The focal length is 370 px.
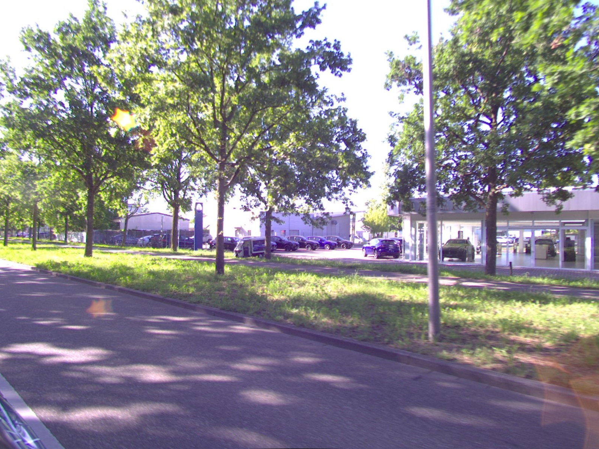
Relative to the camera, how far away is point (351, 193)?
2121 centimetres

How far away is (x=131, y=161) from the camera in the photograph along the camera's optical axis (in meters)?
20.6

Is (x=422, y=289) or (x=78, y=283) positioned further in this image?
(x=78, y=283)

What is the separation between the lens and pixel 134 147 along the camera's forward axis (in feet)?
60.9

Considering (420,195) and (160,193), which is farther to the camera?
(160,193)

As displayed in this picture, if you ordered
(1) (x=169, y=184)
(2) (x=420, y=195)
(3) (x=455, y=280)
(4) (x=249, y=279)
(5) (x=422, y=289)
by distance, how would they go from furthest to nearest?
(1) (x=169, y=184) → (2) (x=420, y=195) → (3) (x=455, y=280) → (4) (x=249, y=279) → (5) (x=422, y=289)

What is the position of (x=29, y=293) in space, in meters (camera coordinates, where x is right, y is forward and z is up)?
(-6.93, 9.56, -1.72)

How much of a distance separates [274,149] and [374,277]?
512 centimetres

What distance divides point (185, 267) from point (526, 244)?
20589 millimetres

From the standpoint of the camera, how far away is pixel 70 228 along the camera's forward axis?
62.6 metres

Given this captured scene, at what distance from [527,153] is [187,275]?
35.6 feet

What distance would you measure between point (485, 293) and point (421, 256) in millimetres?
20690

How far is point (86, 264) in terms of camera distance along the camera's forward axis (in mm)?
16823

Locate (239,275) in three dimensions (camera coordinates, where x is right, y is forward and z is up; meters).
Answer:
(-1.99, 12.34, -1.63)

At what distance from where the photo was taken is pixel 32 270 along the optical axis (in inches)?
625

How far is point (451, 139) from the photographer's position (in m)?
14.9

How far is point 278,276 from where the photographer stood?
40.7 ft

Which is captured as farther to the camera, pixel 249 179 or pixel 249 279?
pixel 249 179

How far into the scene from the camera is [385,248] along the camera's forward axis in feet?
99.4

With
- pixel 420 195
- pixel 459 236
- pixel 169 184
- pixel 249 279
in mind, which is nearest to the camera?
pixel 249 279

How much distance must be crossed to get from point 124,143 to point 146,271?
6.97m

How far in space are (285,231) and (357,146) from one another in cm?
4139

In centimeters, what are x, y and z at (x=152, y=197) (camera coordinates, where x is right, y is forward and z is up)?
(-1480, 3750, 267)
